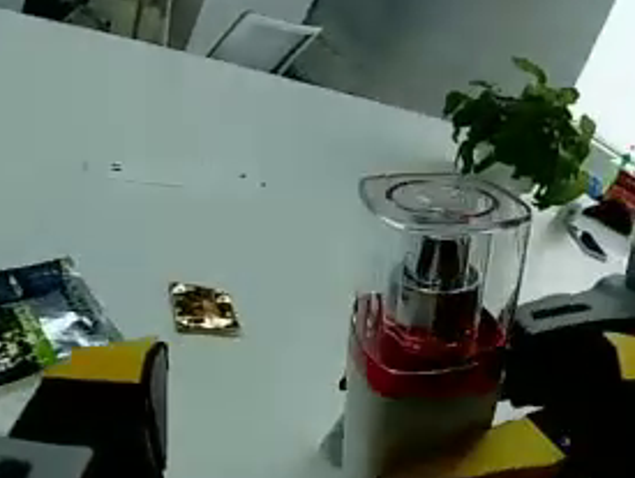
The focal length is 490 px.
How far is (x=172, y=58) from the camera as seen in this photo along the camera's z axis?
1.054 metres

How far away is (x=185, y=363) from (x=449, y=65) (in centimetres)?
294.9

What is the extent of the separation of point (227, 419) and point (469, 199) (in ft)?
1.075

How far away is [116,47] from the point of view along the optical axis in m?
0.961

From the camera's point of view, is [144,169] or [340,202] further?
[340,202]

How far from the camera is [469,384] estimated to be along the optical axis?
0.118m

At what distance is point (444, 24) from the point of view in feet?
9.584

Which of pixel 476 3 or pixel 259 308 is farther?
pixel 476 3

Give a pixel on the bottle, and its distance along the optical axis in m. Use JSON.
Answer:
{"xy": [419, 393], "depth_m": 0.117}

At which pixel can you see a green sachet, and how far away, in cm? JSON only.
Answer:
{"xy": [5, 322], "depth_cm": 34.0}

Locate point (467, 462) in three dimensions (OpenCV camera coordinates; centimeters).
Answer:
(3.6, 6.1, 11.6)

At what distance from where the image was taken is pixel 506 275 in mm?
110

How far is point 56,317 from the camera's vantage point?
0.374 metres

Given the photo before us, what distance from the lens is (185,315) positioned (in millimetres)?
458

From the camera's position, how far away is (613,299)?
17.8 centimetres

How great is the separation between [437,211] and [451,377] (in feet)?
0.139

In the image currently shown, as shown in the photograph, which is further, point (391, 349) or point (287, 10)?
point (287, 10)

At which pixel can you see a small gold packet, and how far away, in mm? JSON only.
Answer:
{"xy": [204, 305], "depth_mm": 477}

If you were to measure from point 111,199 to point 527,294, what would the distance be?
25.73 inches

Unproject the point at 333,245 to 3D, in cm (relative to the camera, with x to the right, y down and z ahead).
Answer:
(2.2, 1.0, 67.9)
